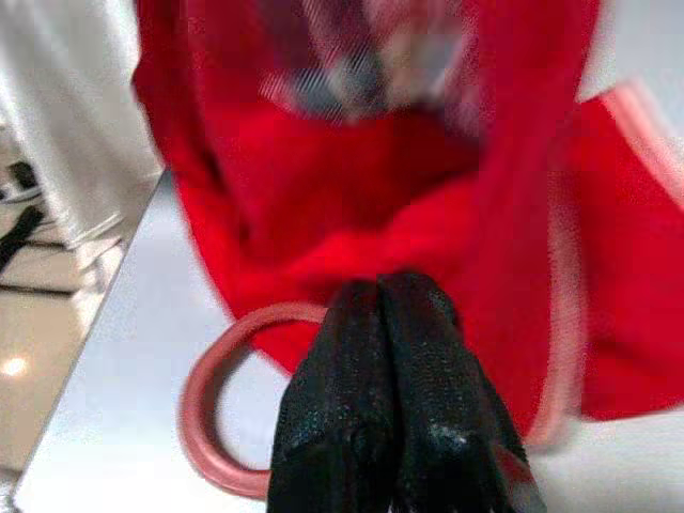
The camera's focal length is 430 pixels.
Does the gap between the lens and the spot at (x=86, y=293) exceed 0.42 m? -> Yes.
Is the spot at (x=104, y=387) at a shallower depth than the spot at (x=345, y=379)? -> No.
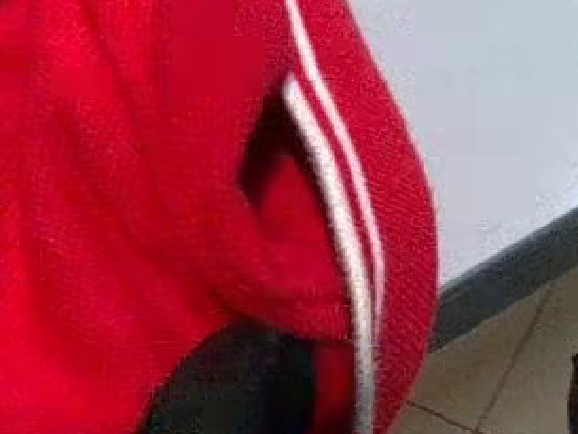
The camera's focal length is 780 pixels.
Does the gap between the lens and the spot at (x=539, y=271) exceed 0.18 m? -> No.
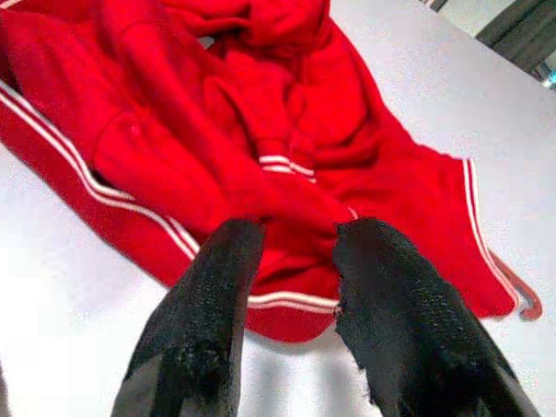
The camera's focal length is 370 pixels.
Does the gap between the lens and the spot at (x=87, y=398) exceed 0.07 m? -> Yes.
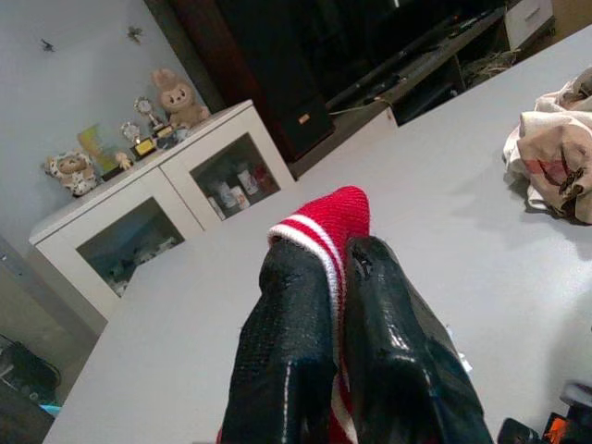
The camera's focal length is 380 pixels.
Does the gap between the lens and the spot at (x=119, y=156) exceed 0.7 m? -> Yes.
